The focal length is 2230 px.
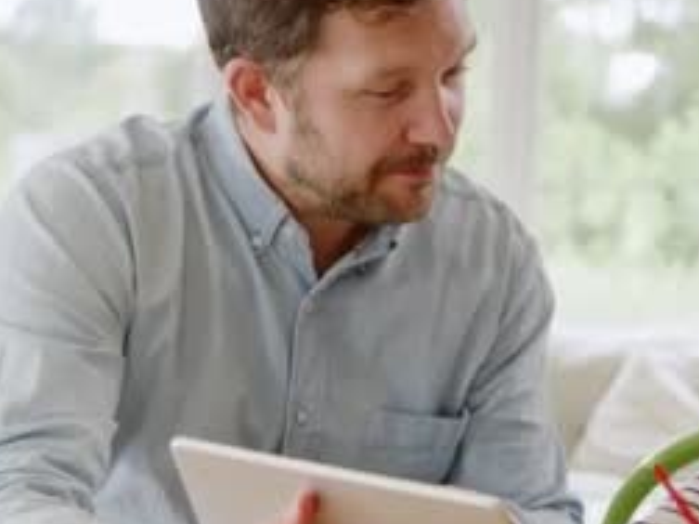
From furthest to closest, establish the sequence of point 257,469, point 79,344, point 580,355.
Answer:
point 580,355 → point 79,344 → point 257,469

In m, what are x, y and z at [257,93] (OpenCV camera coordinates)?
(-0.08, -0.15, 1.99)

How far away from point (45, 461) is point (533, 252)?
22.2 inches

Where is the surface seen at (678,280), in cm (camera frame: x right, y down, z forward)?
(82, 5, 553)

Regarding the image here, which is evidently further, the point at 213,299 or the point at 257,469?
the point at 213,299

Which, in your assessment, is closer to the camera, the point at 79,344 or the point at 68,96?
the point at 79,344

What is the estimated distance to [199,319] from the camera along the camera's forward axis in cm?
195

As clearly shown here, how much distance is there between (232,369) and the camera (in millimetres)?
1947

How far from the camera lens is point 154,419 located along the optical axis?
1942 millimetres

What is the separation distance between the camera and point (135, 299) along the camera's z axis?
6.25 feet

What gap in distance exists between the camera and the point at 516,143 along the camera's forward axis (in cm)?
553

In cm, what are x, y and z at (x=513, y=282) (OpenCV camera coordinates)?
(15, 2, 206)

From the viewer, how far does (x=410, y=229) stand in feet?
6.68

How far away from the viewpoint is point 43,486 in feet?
5.66

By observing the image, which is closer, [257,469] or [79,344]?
[257,469]

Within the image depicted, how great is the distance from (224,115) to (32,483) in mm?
447

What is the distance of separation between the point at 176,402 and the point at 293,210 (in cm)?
20

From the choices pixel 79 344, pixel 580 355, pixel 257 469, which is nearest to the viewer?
pixel 257 469

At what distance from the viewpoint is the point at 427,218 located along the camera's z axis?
2.04m

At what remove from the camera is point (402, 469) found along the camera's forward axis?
2009mm

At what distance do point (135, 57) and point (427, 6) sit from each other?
392 cm

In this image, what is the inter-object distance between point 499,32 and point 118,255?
373cm

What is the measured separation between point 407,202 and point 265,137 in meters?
0.16
